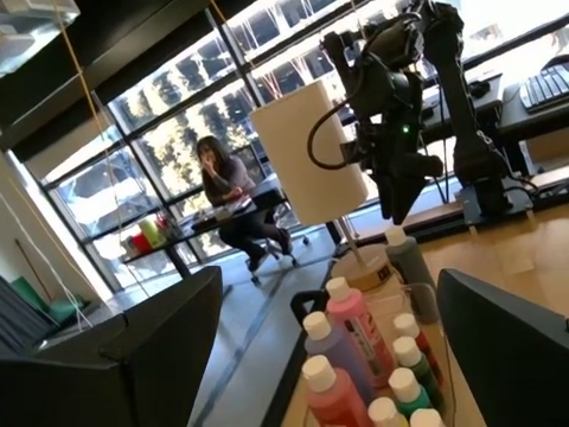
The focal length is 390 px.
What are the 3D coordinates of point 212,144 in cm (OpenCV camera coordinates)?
(-53.5, -51.8, 288.9)

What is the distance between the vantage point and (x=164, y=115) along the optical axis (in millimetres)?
3863

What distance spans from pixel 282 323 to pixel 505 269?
2.078 metres

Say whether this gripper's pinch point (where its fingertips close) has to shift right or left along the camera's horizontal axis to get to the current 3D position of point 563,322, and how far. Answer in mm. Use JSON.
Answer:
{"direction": "right", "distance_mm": 41}

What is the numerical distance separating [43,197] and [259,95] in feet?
9.625

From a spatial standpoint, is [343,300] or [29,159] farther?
[29,159]

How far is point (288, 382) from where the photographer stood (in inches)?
24.03

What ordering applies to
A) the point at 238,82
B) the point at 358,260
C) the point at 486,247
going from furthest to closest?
the point at 238,82, the point at 358,260, the point at 486,247

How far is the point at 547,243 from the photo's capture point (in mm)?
635

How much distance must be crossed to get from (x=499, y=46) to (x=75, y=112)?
399.2 cm

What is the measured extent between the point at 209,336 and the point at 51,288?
17.588 feet

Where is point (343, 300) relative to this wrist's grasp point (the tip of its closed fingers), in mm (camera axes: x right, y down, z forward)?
(64, 93, 389)

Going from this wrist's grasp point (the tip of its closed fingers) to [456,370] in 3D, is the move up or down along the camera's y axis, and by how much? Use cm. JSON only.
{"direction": "down", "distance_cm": 18.6}

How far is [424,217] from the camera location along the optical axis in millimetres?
913

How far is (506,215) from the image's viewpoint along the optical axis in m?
0.742

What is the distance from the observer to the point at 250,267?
3.432m

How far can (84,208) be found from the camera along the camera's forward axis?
4.555m

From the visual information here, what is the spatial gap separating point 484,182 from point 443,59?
25.3 cm

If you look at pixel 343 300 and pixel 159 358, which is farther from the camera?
pixel 343 300

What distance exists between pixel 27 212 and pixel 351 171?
4871 mm

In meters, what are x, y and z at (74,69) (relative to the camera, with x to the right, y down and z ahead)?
(-1.993, -1.365, 3.666)

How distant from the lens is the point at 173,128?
3.899 m

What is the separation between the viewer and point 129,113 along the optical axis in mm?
3970

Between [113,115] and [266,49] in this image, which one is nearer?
[266,49]

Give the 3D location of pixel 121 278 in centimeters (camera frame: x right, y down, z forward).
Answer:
(-199.5, 79.2, 472.3)

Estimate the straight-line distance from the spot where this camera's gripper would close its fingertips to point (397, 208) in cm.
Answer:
46.4

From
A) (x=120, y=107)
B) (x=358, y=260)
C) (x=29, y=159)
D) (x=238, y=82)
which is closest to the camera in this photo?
(x=358, y=260)
